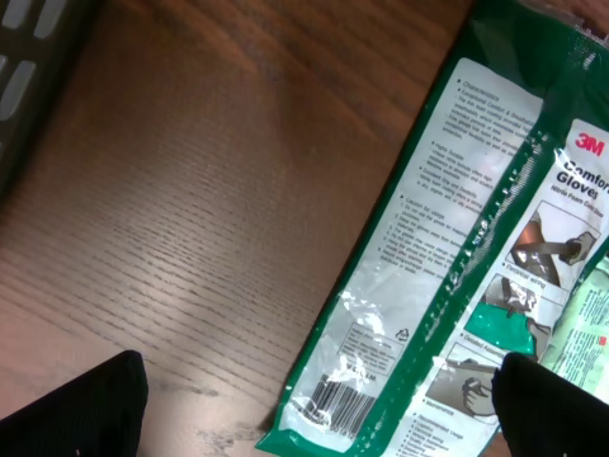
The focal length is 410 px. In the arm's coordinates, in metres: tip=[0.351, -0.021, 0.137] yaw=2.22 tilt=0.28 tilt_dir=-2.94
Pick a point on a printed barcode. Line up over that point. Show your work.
Printed barcode: at (338, 406)
Where the gripper would land: (284, 236)
Gap right in the image: about 0.031 m
Gap up in the image: about -0.104 m
Image right, in the arm's axes = (cos(yaw), sin(yaw)) = (cos(2.22), sin(2.22)) = (-0.605, 0.797)
Image up, in the arm's axes = (-sin(yaw), cos(yaw)) = (-0.797, -0.605)
Move = gap right * image right + gap up * image up = 0.031 * (-0.605, 0.797) + (-0.104) * (-0.797, -0.605) = (0.064, 0.088) m
Goal = tip + move = (0.351, -0.021) + (0.064, 0.088) = (0.415, 0.067) m
Distance to move = sqrt(0.064^2 + 0.088^2) = 0.109 m
Lined up already (within 0.02 m)? 0.109 >= 0.02, so no
